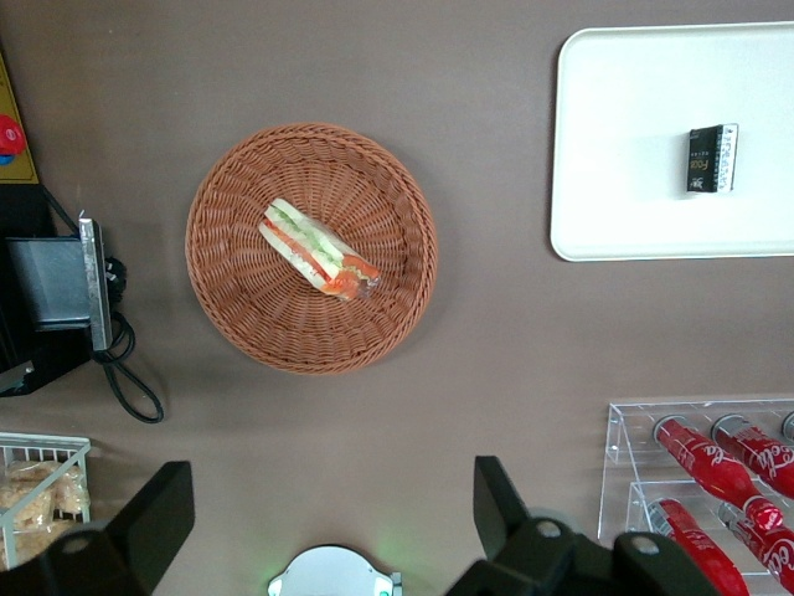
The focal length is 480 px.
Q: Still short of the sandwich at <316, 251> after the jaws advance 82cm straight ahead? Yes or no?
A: no
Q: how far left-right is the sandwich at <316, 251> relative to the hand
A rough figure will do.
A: left: 7cm
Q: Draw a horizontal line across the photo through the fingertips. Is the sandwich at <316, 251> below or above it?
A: above
